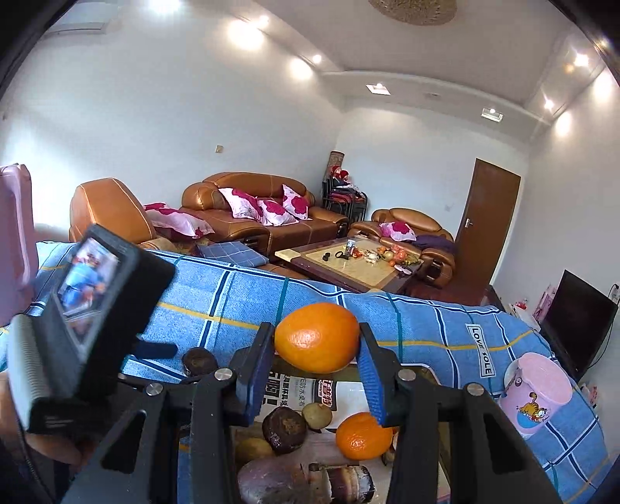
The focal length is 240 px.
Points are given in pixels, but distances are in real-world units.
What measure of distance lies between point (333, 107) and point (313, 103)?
628mm

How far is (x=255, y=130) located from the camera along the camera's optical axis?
2.576m

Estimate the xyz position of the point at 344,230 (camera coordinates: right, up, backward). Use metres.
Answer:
(0.466, 0.525, -3.430)

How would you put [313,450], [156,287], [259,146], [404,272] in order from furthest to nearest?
[259,146]
[404,272]
[313,450]
[156,287]

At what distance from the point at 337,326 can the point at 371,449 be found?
4.93 inches

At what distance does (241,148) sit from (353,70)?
2281 mm

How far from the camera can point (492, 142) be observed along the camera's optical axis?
278.0 cm

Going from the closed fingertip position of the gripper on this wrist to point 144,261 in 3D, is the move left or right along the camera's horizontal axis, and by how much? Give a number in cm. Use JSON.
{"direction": "left", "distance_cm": 7.5}

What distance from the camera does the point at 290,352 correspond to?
100 millimetres

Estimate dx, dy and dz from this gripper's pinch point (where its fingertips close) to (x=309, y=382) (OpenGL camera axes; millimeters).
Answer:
(-4, -81, -93)

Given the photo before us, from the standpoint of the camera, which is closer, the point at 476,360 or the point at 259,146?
the point at 476,360

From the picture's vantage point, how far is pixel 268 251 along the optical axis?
2076 millimetres

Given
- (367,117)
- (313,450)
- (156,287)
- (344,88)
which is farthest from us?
(367,117)

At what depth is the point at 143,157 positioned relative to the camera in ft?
5.261

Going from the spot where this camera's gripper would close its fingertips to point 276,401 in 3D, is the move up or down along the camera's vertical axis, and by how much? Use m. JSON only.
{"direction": "down", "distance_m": 0.091}

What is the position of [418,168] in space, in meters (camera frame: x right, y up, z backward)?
(1.813, 1.697, -3.557)

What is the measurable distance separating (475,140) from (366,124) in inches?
80.24

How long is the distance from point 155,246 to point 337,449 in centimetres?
95.3

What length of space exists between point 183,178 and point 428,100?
12.560ft

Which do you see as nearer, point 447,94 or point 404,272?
point 404,272

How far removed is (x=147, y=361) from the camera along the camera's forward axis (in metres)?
0.189

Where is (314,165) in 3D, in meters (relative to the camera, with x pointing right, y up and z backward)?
(0.031, 1.734, -3.834)

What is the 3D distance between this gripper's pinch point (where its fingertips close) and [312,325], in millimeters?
31

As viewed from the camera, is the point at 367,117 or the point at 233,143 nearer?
the point at 233,143

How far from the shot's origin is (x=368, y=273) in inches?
59.77

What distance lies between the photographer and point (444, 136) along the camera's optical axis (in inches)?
125.80

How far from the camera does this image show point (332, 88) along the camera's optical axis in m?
3.395
